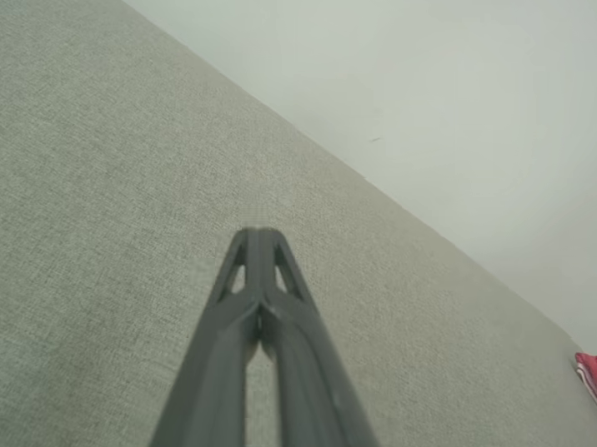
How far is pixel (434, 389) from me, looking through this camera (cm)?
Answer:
approximately 29.1 cm
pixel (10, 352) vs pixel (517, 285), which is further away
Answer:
pixel (517, 285)
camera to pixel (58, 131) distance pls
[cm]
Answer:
approximately 20.6 cm
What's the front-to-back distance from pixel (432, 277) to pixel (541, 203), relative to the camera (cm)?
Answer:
approximately 33.7 cm
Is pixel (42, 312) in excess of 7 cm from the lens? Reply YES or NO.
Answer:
YES
